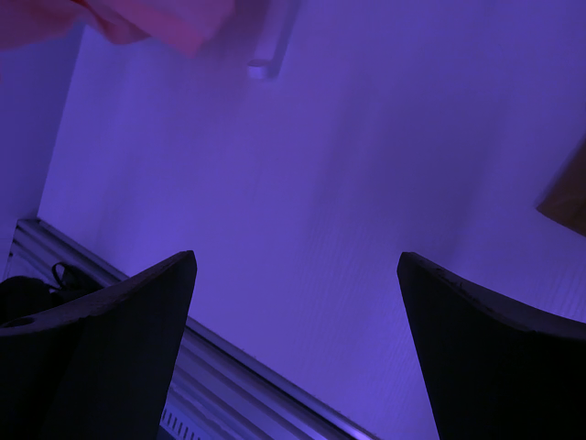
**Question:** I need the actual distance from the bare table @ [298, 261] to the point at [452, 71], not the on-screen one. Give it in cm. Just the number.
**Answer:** 25.7

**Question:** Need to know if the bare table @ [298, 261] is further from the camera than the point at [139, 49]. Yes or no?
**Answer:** No

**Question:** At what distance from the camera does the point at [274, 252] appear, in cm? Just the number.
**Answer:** 43.4

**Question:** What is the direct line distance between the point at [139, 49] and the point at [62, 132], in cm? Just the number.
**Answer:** 24.3

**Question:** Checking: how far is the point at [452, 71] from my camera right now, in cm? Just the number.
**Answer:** 36.4

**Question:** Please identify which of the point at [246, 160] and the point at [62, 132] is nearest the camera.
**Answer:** point at [246, 160]

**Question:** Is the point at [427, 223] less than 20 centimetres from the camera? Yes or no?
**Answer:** No

